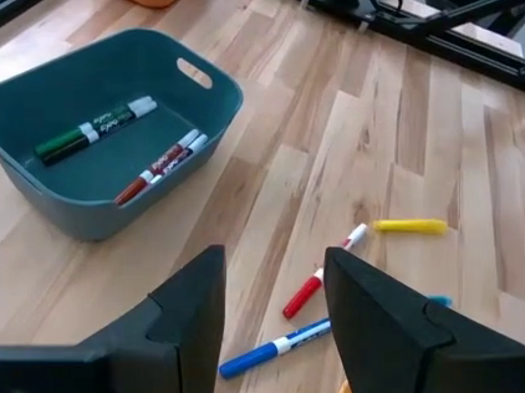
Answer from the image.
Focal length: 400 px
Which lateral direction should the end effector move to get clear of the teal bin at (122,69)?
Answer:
Right
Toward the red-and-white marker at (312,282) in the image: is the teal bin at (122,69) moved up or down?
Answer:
Down
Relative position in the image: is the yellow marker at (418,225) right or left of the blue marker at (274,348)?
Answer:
Right
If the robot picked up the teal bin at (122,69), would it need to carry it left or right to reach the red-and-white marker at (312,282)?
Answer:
Right
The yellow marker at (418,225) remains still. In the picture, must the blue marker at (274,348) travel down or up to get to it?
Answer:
Up
